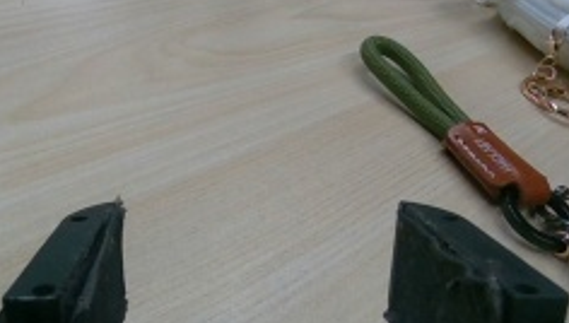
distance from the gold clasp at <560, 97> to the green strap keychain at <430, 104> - 9 cm
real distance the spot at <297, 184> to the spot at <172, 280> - 6 cm
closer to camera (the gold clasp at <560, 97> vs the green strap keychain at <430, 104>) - the green strap keychain
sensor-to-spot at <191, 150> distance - 18 cm
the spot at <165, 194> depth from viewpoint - 16 cm
